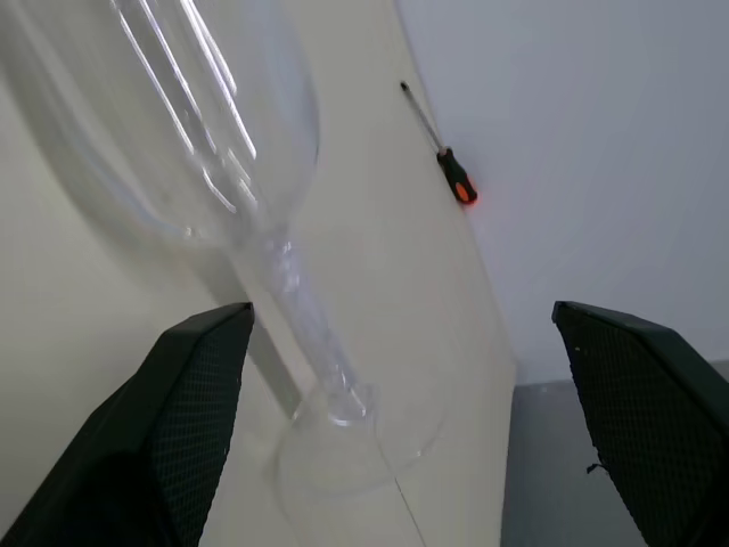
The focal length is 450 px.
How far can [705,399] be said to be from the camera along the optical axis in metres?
0.06

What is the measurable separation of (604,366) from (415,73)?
1.796ft

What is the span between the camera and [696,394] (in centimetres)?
6.2

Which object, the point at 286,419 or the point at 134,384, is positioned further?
the point at 286,419

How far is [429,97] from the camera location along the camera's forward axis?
574 millimetres

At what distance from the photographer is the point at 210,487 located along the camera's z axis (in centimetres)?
7.6

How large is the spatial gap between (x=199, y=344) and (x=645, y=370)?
7.1 centimetres

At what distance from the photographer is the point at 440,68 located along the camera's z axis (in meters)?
0.56

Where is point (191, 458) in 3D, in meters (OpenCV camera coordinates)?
(-0.026, 0.029, 0.069)

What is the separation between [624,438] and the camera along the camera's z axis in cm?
7.7

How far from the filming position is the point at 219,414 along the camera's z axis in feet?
0.26

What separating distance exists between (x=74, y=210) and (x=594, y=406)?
0.410 ft

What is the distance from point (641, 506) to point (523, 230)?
22.41 inches

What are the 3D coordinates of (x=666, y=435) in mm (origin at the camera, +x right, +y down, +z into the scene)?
(45, 25, 67)

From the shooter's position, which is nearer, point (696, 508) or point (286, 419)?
point (696, 508)

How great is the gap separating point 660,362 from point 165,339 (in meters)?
0.08

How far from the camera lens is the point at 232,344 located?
0.09 meters

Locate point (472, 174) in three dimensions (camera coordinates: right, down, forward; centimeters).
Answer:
(14.3, -12.8, 59.5)

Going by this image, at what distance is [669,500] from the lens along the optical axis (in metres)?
0.07

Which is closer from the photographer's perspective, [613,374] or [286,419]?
[613,374]
